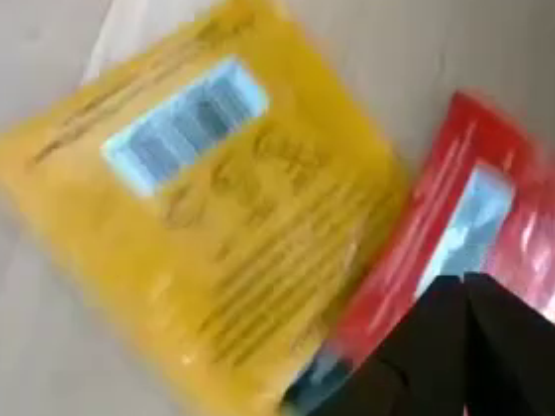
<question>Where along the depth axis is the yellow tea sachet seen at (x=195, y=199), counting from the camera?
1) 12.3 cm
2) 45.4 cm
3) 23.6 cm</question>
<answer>1</answer>
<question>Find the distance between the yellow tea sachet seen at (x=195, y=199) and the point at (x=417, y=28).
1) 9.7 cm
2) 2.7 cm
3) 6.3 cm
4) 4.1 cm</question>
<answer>3</answer>
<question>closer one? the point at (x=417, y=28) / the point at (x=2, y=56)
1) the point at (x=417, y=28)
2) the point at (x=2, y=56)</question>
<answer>2</answer>
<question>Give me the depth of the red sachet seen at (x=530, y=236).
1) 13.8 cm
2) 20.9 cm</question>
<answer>1</answer>
